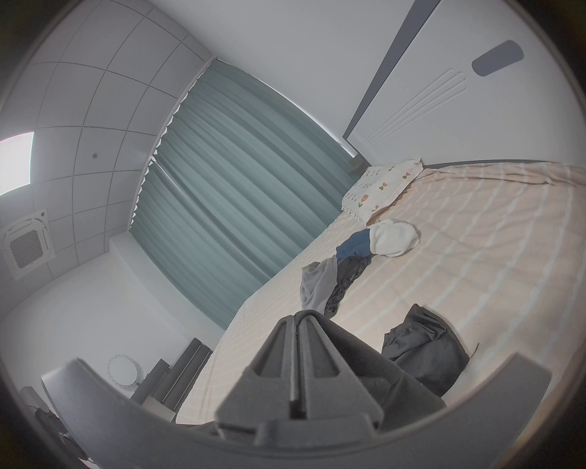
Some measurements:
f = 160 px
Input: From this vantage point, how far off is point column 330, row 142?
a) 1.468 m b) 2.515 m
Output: a
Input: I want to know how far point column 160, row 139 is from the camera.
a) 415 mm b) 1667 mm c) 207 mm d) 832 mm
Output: b
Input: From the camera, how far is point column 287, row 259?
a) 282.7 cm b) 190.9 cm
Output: b
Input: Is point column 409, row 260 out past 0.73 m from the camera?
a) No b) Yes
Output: a
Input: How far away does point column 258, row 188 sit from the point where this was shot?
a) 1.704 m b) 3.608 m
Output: a
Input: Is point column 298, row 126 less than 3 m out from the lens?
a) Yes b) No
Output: a
